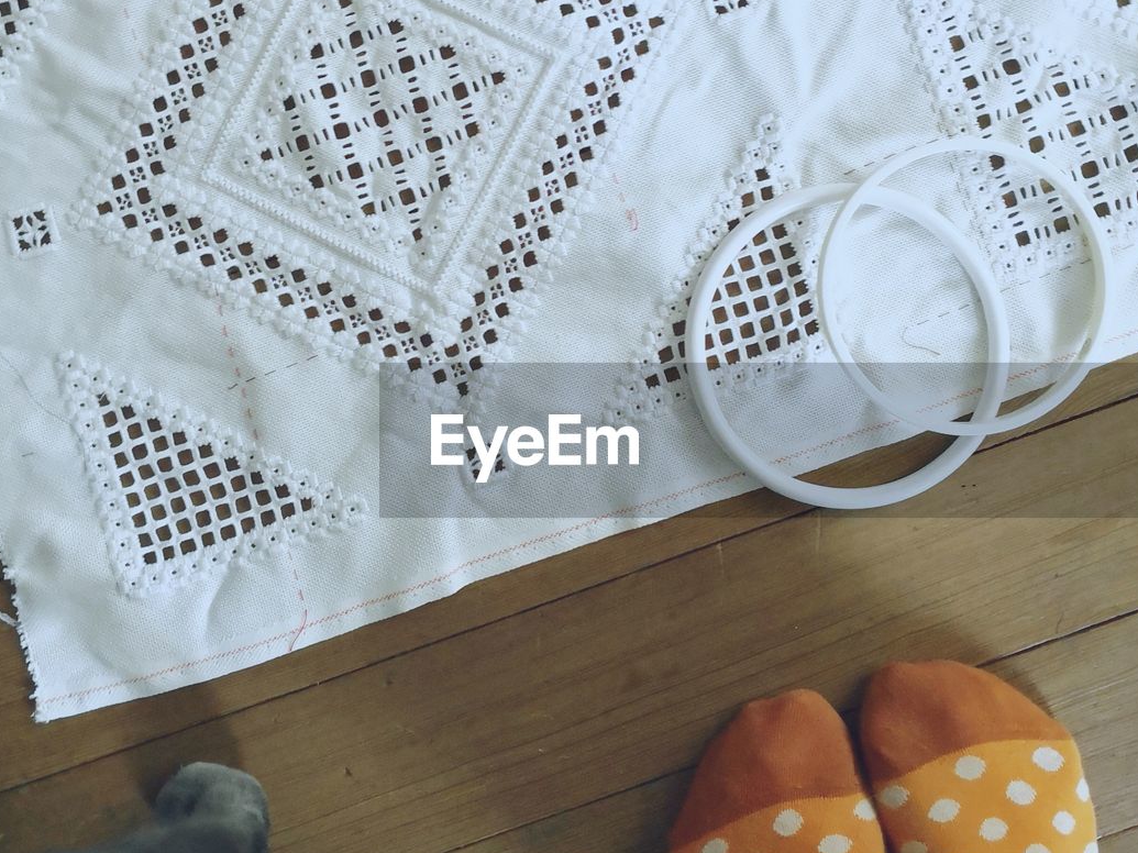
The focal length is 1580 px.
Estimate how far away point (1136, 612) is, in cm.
84.1
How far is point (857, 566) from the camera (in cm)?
84.5
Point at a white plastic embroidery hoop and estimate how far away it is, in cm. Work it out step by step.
Pixel: (761, 460)
Edge pixels: (687, 373), (1008, 328)
Size in pixels = √((1008 - 687)² + (373 - 328)²) = 324 px
True size ≈ 16.8 cm
Depth = focal length × true size / size in pixels = 1580 × 16.8 / 324 = 81.9 cm
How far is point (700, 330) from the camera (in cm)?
82.3
